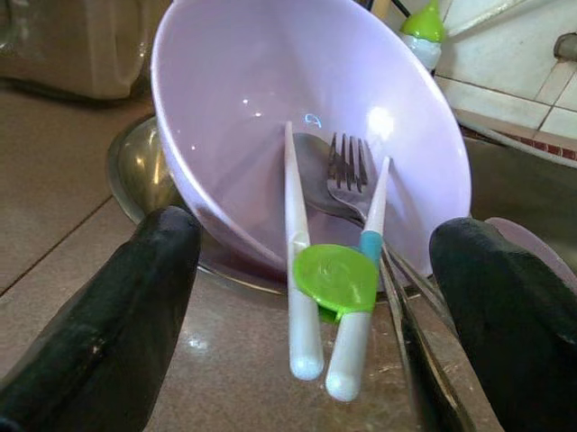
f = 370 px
### Quick one: depth of the chopsticks at (301,297)?
95 millimeters.

### Quick one: depth of the spot at (188,34)?
130 millimeters.

### Quick one: depth of the spot at (344,117)?
208 millimeters.

### Quick one: depth of the spot at (5,320)?
127 millimeters.

### Quick one: depth of the spot at (322,163)?
190 millimeters.

### Quick one: depth of the spot at (337,416)?
124 millimeters.

### The spot at (287,89) or the spot at (129,279), farther from camera?
The spot at (287,89).

